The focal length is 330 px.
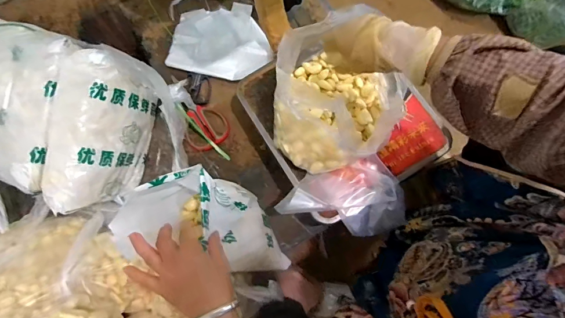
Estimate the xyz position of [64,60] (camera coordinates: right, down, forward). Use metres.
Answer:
(-0.370, -0.168, 0.552)

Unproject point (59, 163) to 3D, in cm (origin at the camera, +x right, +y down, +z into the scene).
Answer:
(-37.1, 0.8, 54.1)

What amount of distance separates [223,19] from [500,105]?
636 millimetres

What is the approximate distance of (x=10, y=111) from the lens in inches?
22.06

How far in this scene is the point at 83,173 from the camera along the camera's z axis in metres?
0.547

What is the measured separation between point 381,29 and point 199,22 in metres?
0.533

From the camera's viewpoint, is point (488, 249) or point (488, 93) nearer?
point (488, 93)

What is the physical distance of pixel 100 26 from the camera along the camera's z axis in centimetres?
82.6

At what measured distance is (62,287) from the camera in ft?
1.646

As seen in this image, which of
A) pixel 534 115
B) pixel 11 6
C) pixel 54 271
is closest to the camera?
pixel 534 115

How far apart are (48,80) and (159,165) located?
250mm

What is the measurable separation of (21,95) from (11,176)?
138 mm

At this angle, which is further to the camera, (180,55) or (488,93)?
(180,55)

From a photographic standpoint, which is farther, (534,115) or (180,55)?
(180,55)

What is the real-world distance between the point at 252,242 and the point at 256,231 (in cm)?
2.3

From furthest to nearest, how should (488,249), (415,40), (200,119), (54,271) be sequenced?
(200,119) → (54,271) → (488,249) → (415,40)

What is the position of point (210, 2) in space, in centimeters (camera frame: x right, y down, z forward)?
(-17.3, -37.5, 77.7)

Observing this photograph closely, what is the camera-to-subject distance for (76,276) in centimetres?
51.8

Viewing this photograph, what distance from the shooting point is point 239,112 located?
73.7 centimetres

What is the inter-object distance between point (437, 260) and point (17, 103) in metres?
0.728

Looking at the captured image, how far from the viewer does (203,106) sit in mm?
739

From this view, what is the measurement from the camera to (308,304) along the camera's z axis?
2.253 feet

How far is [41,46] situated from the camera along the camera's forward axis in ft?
1.822
